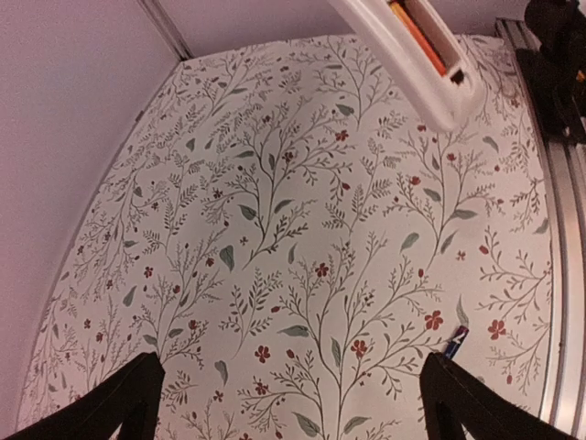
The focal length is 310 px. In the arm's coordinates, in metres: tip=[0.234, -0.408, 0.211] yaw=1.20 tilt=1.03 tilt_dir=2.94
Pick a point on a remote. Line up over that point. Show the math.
Remote: at (403, 50)
Where the gripper would land: (349, 387)
Gap right in the image ≈ 0.062 m
Gap up in the image ≈ 0.127 m
Image right, in the arm's axes = (cos(yaw), sin(yaw)) = (cos(1.20), sin(1.20)) = (0.362, 0.932)
Image up, in the arm's axes = (-sin(yaw), cos(yaw)) = (-0.932, 0.362)
Move = gap right × image right + gap up × image up = 0.062 × (0.362, 0.932) + 0.127 × (-0.932, 0.362) = (-0.096, 0.104) m
Target = tip + move = (0.234, -0.408) + (-0.096, 0.104) = (0.138, -0.304) m
Distance to move = √((-0.096)² + 0.104²) = 0.142 m
Already lined up (within 0.02 m)? 0.142 ≥ 0.02, so no
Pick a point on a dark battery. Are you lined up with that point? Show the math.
Dark battery: at (455, 341)
Where the gripper would land: (349, 387)
Gap right in the image ≈ 0.100 m
Gap up in the image ≈ 0.029 m
Image right, in the arm's axes = (cos(yaw), sin(yaw)) = (cos(1.20), sin(1.20)) = (0.362, 0.932)
Image up, in the arm's axes = (-sin(yaw), cos(yaw)) = (-0.932, 0.362)
Move = gap right × image right + gap up × image up = 0.100 × (0.362, 0.932) + 0.029 × (-0.932, 0.362) = (0.009, 0.104) m
Target = tip + move = (0.234, -0.408) + (0.009, 0.104) = (0.243, -0.304) m
Distance to move = √(0.009² + 0.104²) = 0.104 m
Lined up (within 0.02 m)? 0.104 ≥ 0.02, so no
